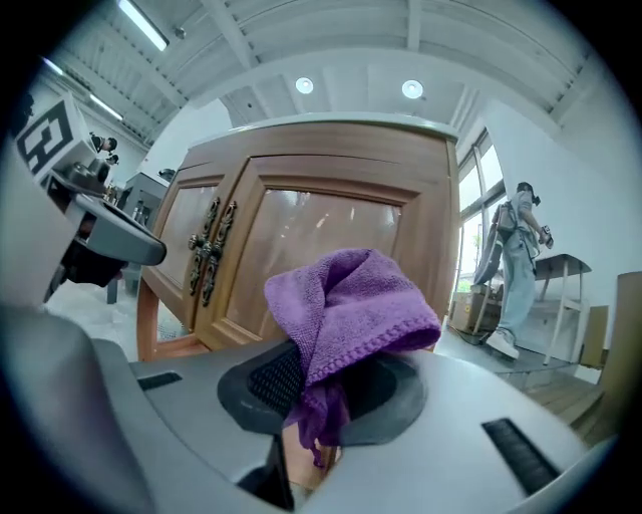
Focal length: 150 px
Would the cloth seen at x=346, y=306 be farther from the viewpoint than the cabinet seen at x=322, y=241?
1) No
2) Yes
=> 1
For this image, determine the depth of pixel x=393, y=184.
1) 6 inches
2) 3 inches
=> 1
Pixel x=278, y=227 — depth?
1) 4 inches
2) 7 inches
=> 2
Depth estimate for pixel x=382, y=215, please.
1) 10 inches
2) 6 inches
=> 2
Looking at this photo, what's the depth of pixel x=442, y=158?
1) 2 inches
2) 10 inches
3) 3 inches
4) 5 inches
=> 4
